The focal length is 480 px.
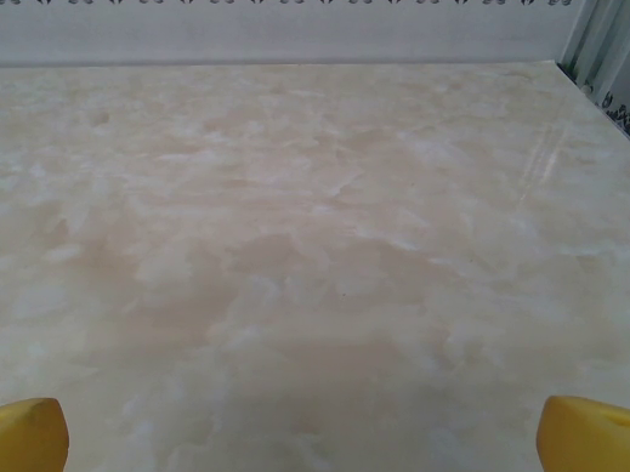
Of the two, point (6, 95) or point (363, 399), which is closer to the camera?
point (363, 399)

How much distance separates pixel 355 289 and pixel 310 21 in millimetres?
290

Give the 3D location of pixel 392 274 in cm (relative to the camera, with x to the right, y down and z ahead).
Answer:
(3.9, 1.9, 24.1)

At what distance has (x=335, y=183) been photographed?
0.955 ft

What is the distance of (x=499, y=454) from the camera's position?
17.8cm

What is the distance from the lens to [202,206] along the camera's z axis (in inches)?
10.65

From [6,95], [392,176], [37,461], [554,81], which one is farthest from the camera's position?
[554,81]

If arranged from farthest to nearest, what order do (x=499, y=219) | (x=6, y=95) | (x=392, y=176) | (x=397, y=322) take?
(x=6, y=95) → (x=392, y=176) → (x=499, y=219) → (x=397, y=322)

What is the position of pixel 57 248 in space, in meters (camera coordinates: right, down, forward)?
(-0.134, 0.006, 0.243)

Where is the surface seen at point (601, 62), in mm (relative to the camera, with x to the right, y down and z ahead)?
(261, -158, 441)

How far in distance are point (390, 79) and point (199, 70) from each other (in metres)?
0.156

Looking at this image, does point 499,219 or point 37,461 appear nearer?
point 37,461

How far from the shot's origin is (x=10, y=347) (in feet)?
0.658

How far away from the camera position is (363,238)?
0.258 metres

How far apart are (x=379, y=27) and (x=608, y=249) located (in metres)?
0.280

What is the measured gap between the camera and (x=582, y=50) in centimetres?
44.6

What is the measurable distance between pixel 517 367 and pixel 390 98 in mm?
231

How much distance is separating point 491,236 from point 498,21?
0.272m

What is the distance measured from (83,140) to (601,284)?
319 mm

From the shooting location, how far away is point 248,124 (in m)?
0.335

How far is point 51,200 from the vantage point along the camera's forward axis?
0.269 meters

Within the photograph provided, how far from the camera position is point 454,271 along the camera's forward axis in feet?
0.800

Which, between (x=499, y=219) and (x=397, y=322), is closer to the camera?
(x=397, y=322)
